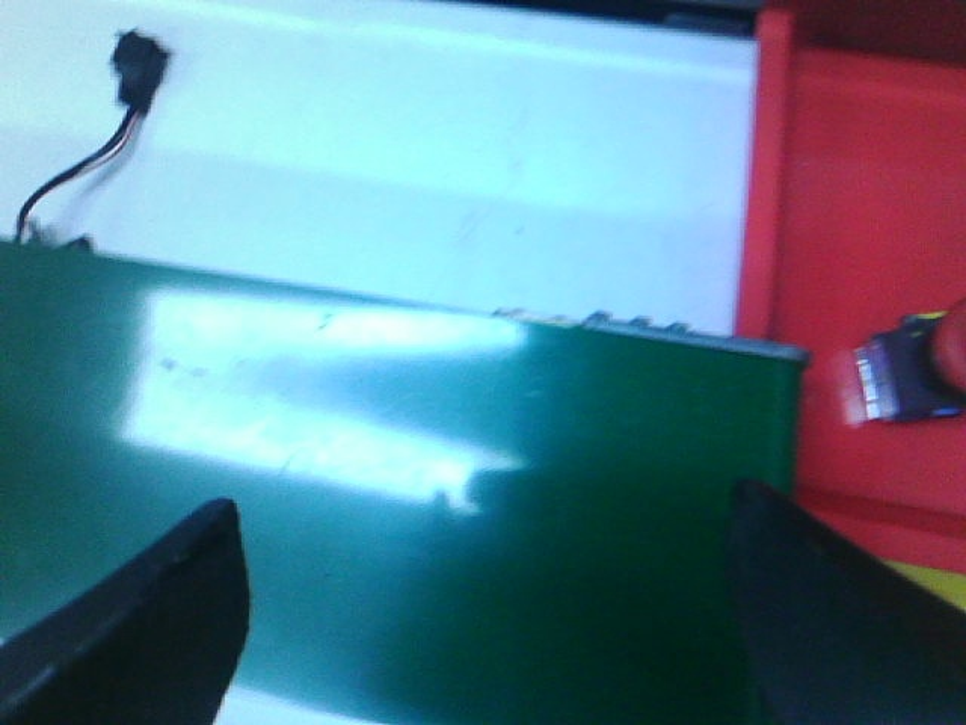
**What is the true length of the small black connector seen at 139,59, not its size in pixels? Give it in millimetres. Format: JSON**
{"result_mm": 34}

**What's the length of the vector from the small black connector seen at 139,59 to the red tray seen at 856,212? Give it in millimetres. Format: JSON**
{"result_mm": 346}

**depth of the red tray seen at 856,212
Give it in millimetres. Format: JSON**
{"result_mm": 341}

